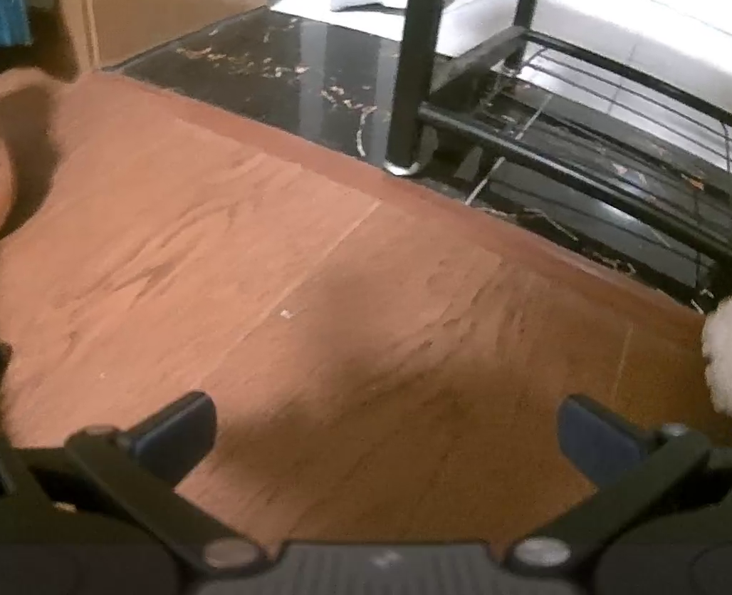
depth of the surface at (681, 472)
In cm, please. 7.6 centimeters
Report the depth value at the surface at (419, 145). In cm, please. 38.6 centimeters
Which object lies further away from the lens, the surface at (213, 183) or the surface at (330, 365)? the surface at (213, 183)
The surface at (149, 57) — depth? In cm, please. 52.8 centimeters
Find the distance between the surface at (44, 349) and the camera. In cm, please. 25.8 centimeters
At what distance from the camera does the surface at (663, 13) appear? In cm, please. 110.9 centimeters
